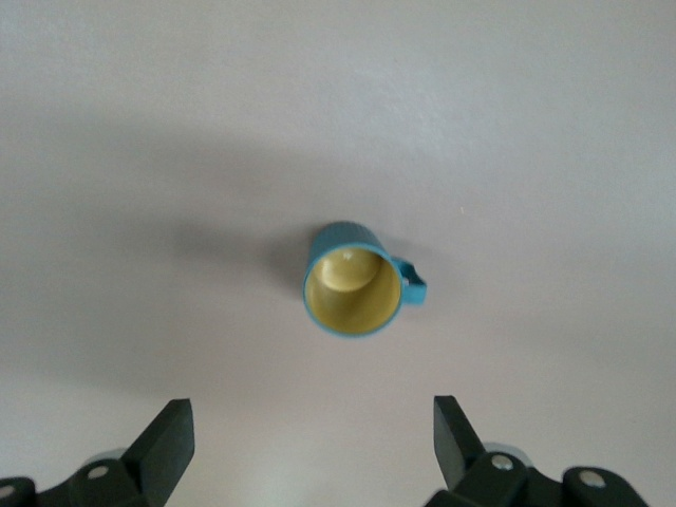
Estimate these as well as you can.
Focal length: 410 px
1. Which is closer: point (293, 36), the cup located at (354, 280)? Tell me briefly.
That's point (293, 36).
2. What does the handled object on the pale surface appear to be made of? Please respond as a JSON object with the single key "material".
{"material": "ceramic"}
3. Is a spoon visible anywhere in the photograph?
No, there is no spoon visible in the photograph.
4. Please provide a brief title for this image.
Mug Before a Robotic Gripper
